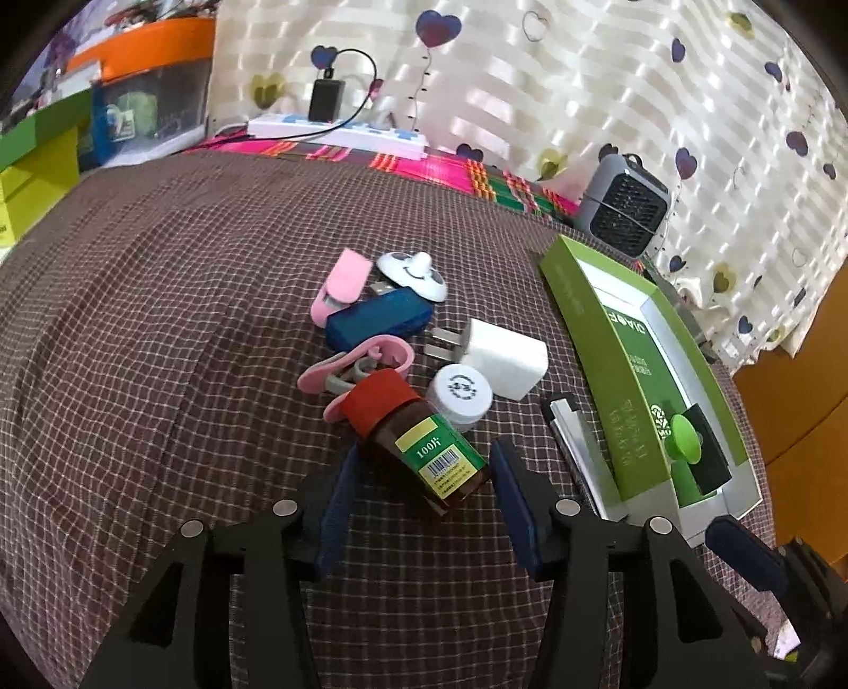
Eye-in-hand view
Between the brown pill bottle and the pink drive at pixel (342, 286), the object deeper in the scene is the pink drive.
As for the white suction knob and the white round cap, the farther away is the white suction knob.
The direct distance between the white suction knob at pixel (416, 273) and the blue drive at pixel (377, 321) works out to 1.6 inches.
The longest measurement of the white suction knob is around 1.7 inches.
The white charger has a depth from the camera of 5.5 inches.
